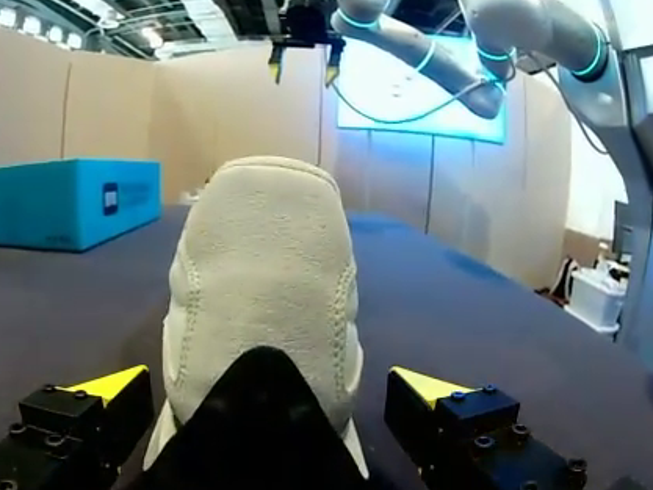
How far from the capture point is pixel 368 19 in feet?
2.00

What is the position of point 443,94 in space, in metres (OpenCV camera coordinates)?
(0.741, -0.894, 1.777)

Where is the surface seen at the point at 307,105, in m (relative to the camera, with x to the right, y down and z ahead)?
(-0.111, -1.014, 2.266)

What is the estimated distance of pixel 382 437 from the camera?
0.475 ft

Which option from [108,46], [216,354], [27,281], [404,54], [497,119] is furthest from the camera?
[108,46]

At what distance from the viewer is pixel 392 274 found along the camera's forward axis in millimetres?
431

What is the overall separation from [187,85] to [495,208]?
2.59m

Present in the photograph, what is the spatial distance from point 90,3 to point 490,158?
19.278 ft

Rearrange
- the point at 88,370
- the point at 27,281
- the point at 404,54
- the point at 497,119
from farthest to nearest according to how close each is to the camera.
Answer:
1. the point at 497,119
2. the point at 404,54
3. the point at 27,281
4. the point at 88,370

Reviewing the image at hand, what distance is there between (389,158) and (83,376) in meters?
2.27

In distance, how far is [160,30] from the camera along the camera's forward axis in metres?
4.52

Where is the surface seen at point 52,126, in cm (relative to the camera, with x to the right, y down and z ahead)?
(-196.8, -90.8, 169.7)

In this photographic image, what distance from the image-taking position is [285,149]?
2340 millimetres

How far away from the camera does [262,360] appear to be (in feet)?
0.22

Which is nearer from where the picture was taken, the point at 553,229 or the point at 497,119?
the point at 497,119

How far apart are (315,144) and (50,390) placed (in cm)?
238.6

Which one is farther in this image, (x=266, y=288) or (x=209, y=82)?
(x=209, y=82)

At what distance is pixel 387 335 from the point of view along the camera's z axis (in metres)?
0.26

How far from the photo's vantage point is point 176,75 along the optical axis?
2304 mm

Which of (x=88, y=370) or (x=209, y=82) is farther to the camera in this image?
(x=209, y=82)

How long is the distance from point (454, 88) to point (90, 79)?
2578 mm

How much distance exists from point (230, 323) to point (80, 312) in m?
0.24

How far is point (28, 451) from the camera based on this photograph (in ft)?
0.12
